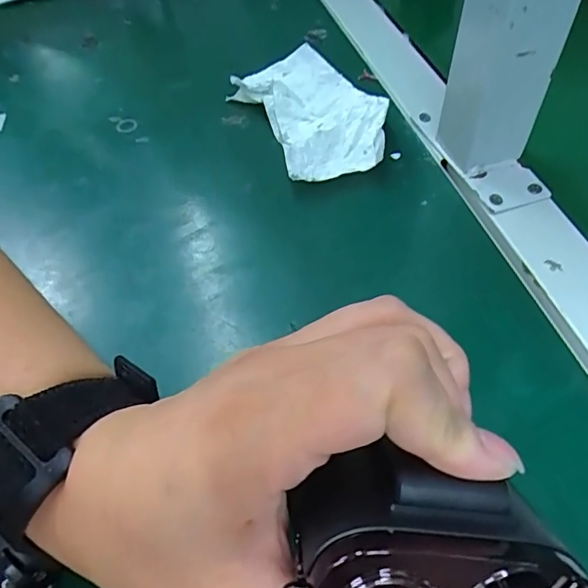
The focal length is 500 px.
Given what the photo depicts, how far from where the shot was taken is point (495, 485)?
0.396 ft

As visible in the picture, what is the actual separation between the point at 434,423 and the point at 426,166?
229mm

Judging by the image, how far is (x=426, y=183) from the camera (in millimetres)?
298

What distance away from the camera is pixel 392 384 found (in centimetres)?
10.8

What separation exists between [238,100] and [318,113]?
0.070m

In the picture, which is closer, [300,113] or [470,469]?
[470,469]

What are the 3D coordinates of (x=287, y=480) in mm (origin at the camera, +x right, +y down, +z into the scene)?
(-2, 44, 117)

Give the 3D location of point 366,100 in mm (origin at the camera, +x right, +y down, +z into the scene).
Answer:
(43, -116, 301)

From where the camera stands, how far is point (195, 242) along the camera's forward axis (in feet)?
0.924

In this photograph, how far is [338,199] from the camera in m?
0.296

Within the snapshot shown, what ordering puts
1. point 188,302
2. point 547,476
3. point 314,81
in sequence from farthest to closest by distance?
point 314,81 > point 188,302 > point 547,476

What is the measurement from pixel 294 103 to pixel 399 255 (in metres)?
0.124

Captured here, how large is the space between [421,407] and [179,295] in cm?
17.3

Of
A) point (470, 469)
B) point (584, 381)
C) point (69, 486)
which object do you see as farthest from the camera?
point (584, 381)

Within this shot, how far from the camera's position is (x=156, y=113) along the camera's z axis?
49.5 cm

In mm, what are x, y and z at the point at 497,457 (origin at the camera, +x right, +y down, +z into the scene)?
(48, 39, 119)

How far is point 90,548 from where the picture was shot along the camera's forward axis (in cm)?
13.7

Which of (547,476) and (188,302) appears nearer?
(547,476)

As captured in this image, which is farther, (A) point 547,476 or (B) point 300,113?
(B) point 300,113

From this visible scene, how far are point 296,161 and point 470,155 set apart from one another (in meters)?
0.100

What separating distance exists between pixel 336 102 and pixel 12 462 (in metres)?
0.266

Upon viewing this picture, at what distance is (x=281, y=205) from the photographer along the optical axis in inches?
11.62

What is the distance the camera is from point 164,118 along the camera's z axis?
1.683 feet
